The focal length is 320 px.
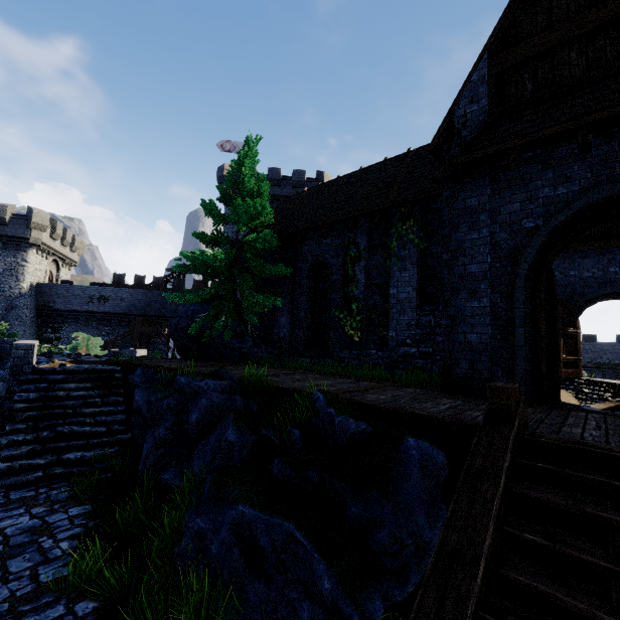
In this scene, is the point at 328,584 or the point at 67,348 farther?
the point at 67,348

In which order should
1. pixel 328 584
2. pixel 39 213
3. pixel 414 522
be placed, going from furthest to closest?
1. pixel 39 213
2. pixel 414 522
3. pixel 328 584

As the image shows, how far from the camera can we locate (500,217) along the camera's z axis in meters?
6.66

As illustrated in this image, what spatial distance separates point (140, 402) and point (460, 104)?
9.95 m

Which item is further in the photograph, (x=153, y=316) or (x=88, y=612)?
(x=153, y=316)

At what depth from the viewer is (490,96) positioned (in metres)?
7.02

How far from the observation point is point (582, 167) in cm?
585

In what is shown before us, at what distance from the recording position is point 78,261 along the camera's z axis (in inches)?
1587

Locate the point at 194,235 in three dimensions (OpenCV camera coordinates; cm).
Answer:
(-472, -307, 1315)

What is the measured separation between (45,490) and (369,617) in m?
6.44

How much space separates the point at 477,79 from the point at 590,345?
127ft

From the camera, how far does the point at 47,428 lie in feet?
24.1

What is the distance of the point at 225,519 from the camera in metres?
3.64

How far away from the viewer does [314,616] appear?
2.91 meters

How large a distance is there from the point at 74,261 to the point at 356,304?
41.3 meters

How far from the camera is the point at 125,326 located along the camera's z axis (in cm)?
3319

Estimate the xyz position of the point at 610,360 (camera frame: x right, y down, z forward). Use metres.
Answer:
(31.05, 5.23, 33.19)

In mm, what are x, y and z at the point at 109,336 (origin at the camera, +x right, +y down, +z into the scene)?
(-20439, 2685, 32894)

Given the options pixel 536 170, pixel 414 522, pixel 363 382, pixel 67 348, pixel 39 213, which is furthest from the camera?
pixel 39 213

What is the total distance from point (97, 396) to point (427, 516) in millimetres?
8659

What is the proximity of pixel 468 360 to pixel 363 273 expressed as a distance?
6.06 metres

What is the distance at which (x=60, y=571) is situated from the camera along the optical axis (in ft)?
13.4

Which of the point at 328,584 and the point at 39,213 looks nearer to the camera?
the point at 328,584
